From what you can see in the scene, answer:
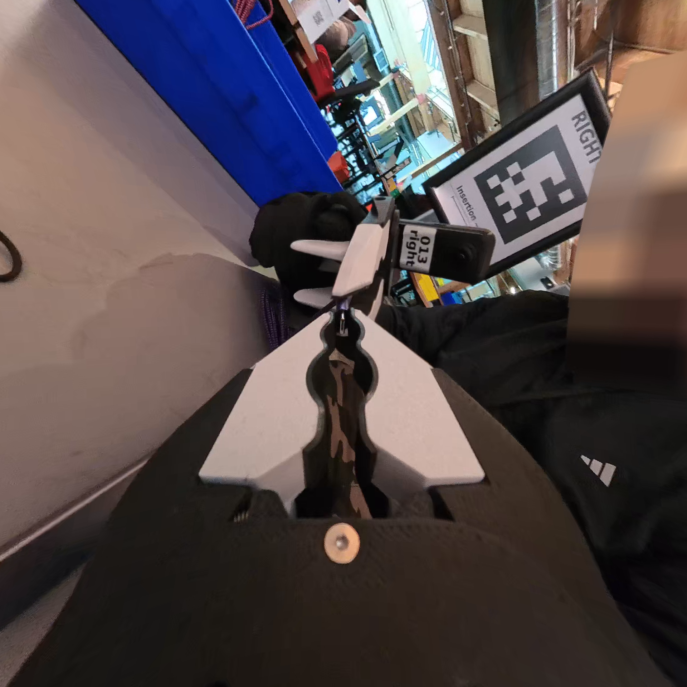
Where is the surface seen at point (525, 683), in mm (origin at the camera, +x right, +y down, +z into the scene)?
(23, 43, 36)

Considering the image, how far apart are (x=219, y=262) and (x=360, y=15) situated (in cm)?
175.3

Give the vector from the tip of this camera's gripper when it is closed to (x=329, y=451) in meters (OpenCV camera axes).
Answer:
(-0.020, 0.163, 0.244)

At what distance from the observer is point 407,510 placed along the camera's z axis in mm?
57

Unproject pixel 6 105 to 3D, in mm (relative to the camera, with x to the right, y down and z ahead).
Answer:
(-181, -128, 155)

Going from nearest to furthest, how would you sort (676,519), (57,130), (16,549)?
(16,549)
(57,130)
(676,519)

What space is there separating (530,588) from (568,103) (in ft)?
2.484

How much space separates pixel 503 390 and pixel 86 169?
0.482 m

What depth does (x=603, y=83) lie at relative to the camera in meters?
3.067

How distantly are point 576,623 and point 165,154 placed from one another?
0.349 m

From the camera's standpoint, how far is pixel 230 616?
0.136 feet

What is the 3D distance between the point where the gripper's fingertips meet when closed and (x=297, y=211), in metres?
0.117

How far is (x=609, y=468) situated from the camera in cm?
30.2

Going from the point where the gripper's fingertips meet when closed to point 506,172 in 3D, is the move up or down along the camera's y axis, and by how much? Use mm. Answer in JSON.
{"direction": "up", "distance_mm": 323}

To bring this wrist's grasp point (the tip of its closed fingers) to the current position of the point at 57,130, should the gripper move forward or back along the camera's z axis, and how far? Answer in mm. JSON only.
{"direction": "forward", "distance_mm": 22}

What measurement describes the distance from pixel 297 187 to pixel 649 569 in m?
0.517

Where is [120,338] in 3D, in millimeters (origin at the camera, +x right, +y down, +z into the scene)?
(-122, -3, 158)

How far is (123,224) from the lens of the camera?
0.188 meters

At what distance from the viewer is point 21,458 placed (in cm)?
10.9

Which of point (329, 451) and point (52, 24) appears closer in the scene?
point (52, 24)

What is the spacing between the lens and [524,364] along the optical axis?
0.414 m

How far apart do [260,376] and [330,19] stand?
194.6 cm

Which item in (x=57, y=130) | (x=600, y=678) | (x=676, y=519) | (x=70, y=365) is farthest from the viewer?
(x=676, y=519)

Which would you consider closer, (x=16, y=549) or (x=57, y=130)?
(x=16, y=549)

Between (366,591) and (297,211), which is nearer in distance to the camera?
(366,591)

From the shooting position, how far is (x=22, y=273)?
0.433 ft

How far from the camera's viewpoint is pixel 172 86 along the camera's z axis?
0.887 ft
